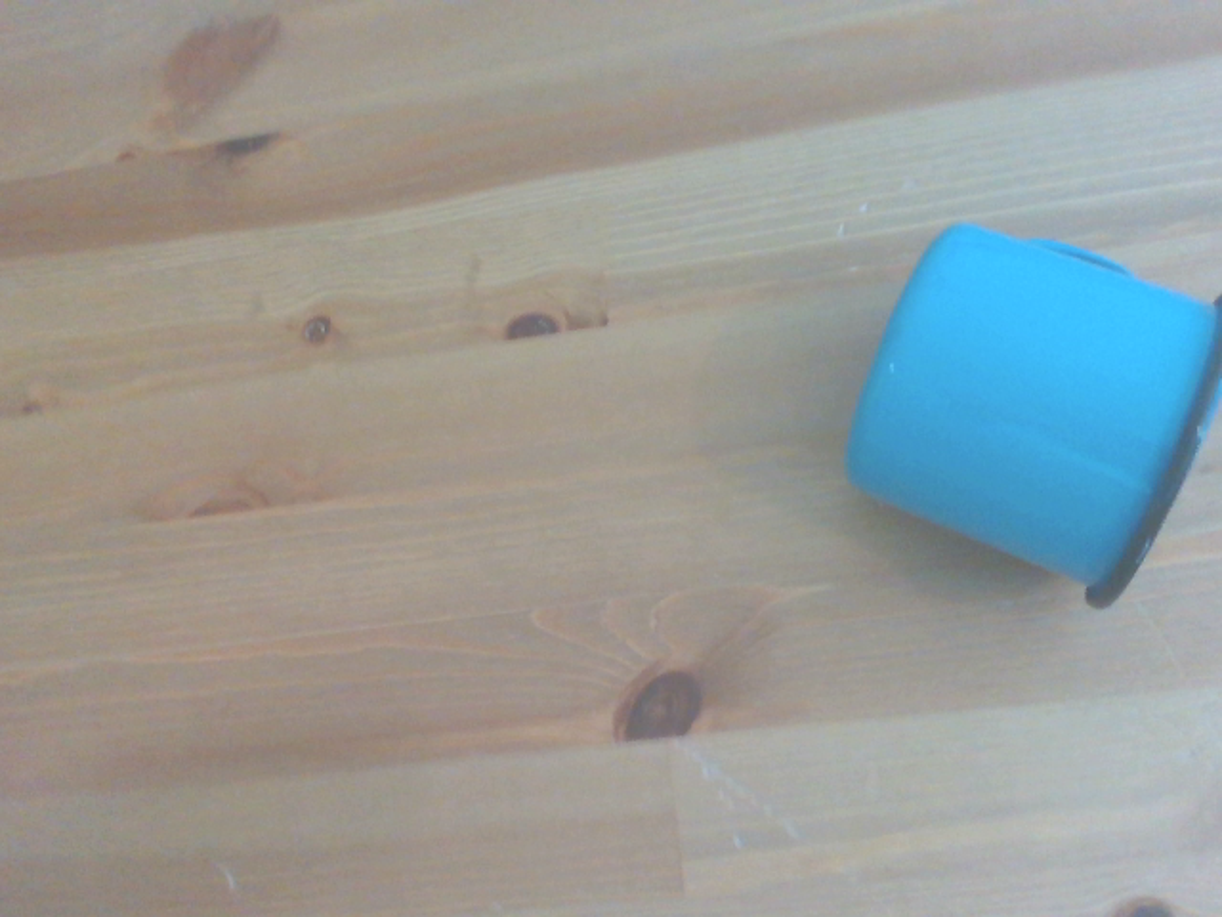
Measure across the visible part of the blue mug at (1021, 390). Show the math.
True size: about 8.0 cm
Opposite edges: (889, 325), (1187, 472)
Size in the image = sqrt((1187 - 889)^2 + (472 - 325)^2) = 332 px
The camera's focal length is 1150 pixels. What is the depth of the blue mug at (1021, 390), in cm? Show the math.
Distance from the camera = focal length * true size / size in the image = 1150 * 8.0 / 332 = 27.7 cm
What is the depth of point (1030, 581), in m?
0.36
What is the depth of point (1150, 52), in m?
0.39
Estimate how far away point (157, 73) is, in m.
0.45
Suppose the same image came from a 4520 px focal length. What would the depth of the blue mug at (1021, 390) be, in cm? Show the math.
Distance from the camera = focal length * true size / size in the image = 4520 * 8.0 / 332 = 108.9 cm
